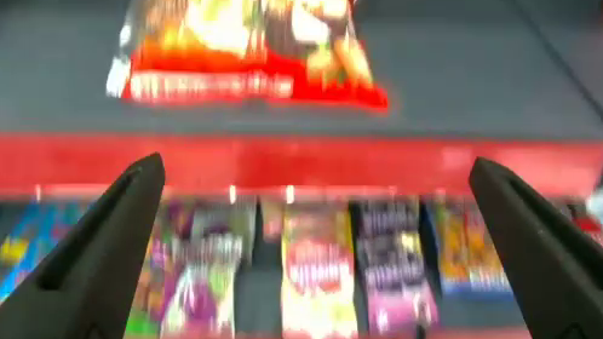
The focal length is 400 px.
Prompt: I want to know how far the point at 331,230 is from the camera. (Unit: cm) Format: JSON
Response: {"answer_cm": 64.1}

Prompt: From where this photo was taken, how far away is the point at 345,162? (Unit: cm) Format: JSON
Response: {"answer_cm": 25.7}

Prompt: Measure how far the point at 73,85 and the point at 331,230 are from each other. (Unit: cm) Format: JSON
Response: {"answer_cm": 45.4}

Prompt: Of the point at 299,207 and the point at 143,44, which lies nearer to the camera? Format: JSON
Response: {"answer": "point at 143,44"}

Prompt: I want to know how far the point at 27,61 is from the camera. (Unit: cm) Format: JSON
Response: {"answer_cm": 27.8}

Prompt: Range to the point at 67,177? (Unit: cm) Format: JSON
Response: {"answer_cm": 24.6}

